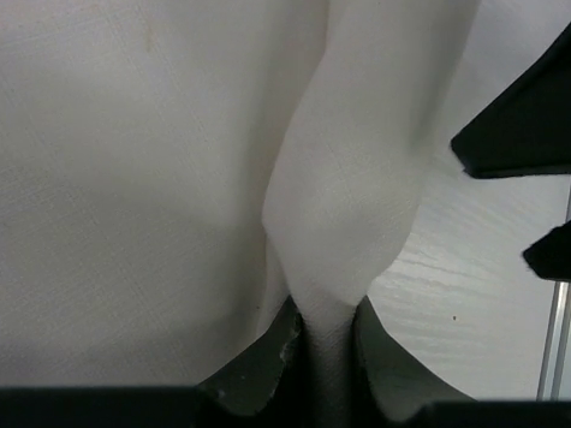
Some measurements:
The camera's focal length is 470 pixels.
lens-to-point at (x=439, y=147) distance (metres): 0.20
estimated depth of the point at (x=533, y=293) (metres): 0.24
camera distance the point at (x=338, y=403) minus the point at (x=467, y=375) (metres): -0.09
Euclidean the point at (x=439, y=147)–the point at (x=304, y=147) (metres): 0.08
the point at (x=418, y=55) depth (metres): 0.17
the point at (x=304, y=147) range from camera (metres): 0.15
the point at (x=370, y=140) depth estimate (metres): 0.16
